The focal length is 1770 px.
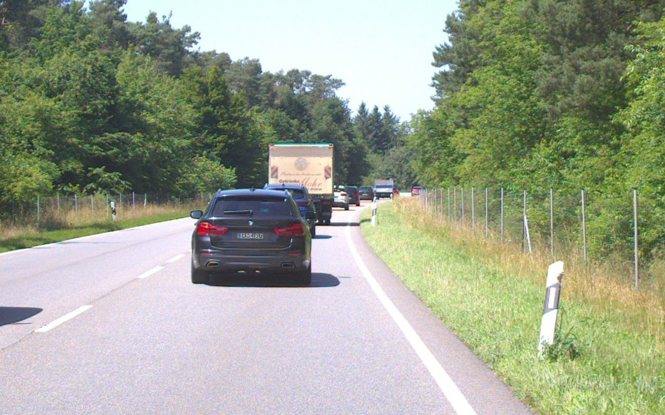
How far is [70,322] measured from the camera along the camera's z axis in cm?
1925

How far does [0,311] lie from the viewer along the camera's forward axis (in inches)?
811

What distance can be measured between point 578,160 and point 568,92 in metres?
2.22

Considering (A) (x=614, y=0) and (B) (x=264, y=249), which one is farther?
(A) (x=614, y=0)

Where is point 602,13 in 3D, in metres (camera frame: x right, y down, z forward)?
(8.53, -6.10, 56.10)

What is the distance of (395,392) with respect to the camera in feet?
43.3

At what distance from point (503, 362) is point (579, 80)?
41992 millimetres

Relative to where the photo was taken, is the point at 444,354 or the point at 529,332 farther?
the point at 529,332

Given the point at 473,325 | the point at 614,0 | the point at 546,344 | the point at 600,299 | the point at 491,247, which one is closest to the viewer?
the point at 546,344

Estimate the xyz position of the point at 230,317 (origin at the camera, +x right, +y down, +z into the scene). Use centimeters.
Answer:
(-117, 125, 2032)

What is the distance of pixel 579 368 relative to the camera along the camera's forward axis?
13.3 metres

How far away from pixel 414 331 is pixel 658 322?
2.53 m

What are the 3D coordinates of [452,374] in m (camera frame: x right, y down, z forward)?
(0.98, 1.35, 14.45)

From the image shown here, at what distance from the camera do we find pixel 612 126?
5857 centimetres

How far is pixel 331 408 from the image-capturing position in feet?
39.8

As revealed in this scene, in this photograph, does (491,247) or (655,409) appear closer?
(655,409)

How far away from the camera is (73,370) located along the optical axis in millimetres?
14421

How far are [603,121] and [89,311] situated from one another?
4064 cm

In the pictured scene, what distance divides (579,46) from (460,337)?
129ft

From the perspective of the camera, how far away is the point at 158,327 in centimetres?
1874

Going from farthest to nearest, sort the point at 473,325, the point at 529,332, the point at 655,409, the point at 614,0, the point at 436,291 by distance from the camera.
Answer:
1. the point at 614,0
2. the point at 436,291
3. the point at 473,325
4. the point at 529,332
5. the point at 655,409

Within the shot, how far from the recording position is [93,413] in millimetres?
11813

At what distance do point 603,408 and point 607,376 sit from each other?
5.92 feet
